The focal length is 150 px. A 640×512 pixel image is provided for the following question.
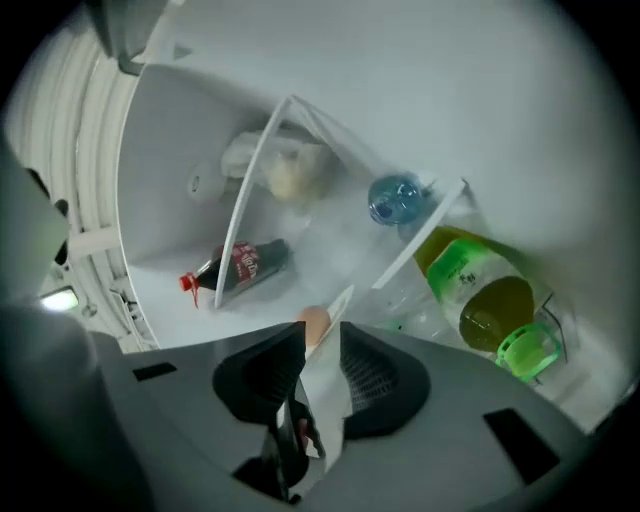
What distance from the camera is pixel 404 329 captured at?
0.310 metres

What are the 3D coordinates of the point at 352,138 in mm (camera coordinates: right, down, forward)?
(46, -157, 179)

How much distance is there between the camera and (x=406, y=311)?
34.9 cm

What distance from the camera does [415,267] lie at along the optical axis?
35.9 cm

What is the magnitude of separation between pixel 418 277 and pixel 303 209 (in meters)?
0.381

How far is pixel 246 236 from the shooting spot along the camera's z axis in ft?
1.706

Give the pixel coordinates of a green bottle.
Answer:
[490, 291]

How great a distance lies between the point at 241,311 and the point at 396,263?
35.1 cm

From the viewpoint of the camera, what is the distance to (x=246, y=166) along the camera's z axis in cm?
28.2

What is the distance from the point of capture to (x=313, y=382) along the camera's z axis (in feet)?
0.877

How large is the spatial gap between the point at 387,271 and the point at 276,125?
205mm

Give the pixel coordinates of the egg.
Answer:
(315, 323)

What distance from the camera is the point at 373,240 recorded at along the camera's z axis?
1.294 ft

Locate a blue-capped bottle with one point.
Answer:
(392, 197)

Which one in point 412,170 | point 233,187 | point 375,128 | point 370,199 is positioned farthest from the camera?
point 233,187

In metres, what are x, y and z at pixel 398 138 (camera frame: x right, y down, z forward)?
(0.076, -0.108, 0.115)

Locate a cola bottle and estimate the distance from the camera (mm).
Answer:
(241, 265), 317 mm

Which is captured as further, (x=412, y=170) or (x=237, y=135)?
(x=237, y=135)

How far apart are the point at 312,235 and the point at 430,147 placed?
0.391 metres

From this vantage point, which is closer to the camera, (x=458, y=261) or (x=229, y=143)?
(x=458, y=261)

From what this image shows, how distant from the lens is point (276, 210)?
1.571ft
